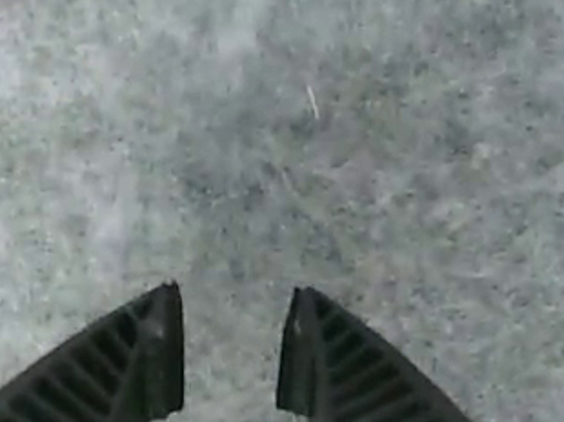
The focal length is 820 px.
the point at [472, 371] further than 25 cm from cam No
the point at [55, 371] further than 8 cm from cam Yes
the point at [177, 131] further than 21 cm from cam No
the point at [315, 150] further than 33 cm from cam No
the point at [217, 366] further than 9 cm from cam Yes
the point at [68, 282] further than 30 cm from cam No
